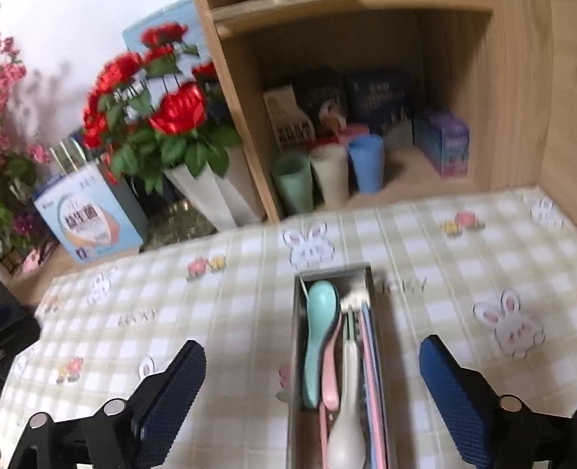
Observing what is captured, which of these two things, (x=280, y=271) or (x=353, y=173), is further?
(x=353, y=173)

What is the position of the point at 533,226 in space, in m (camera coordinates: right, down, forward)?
(0.407, -0.025, 0.387)

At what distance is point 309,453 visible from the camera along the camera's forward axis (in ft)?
0.798

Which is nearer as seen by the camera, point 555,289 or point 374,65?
point 555,289

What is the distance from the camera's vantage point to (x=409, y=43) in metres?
0.613

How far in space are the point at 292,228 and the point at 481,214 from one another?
1.087 feet

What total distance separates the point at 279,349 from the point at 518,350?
0.959 feet

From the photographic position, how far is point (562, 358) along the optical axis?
0.722ft

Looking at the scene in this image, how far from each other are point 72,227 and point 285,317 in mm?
644

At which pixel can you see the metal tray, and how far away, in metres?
(296, 430), 0.236 metres

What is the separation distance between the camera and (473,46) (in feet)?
1.260

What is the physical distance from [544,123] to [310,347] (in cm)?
55.9

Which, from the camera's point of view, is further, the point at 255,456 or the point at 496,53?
the point at 496,53

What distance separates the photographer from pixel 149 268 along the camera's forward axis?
0.563 metres

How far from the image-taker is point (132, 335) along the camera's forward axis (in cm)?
43.2

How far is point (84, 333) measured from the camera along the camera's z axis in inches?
18.44

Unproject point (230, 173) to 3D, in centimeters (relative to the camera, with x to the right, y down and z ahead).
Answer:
(-10.0, -10.5, 50.8)

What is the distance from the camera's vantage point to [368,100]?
2.161 feet
